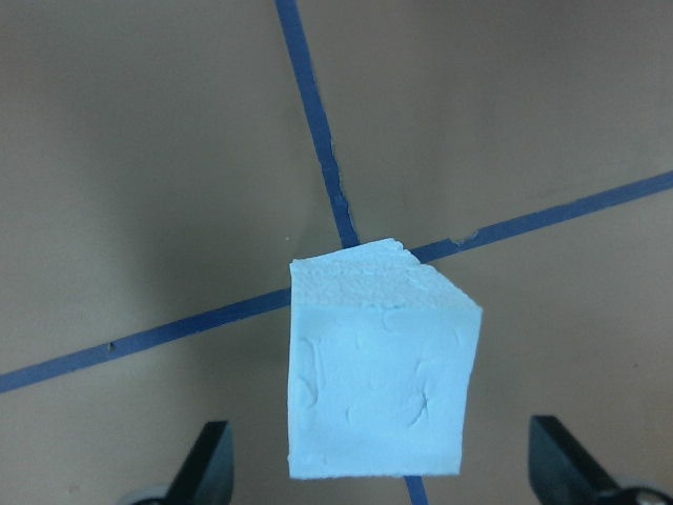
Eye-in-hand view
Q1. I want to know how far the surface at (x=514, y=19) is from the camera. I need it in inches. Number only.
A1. 9.8

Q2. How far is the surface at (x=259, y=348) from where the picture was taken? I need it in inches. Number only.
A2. 10.7

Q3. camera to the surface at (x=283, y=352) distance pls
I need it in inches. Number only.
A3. 10.7

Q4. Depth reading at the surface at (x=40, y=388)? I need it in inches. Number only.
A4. 10.3

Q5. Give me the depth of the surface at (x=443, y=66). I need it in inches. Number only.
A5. 9.9

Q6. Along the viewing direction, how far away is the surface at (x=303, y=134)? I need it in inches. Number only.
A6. 9.8

